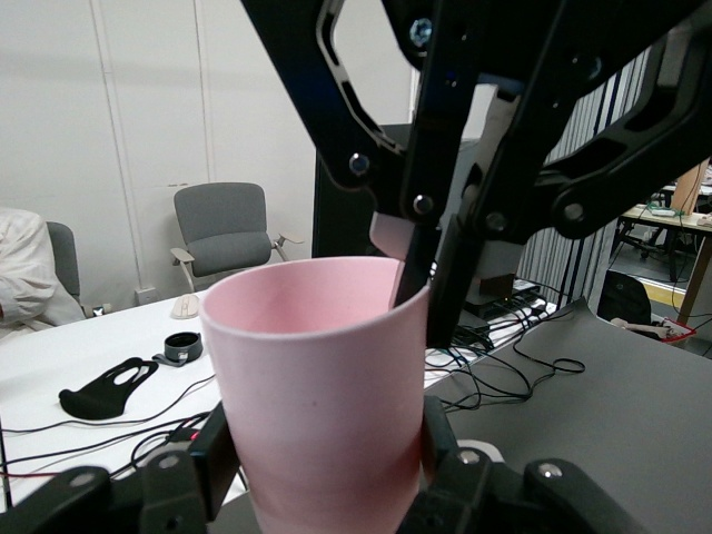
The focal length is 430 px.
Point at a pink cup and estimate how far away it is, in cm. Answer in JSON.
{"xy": [317, 364], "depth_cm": 9.6}
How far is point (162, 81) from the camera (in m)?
1.95
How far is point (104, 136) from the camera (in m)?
1.86
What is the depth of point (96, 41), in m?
1.75
